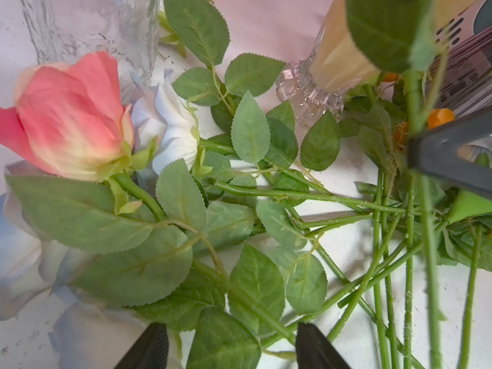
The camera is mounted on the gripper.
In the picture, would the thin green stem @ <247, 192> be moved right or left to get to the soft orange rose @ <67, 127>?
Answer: Left.
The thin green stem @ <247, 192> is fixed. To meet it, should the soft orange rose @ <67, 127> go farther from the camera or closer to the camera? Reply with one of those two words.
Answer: Farther.
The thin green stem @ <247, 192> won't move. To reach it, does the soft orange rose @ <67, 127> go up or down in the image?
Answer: Down.
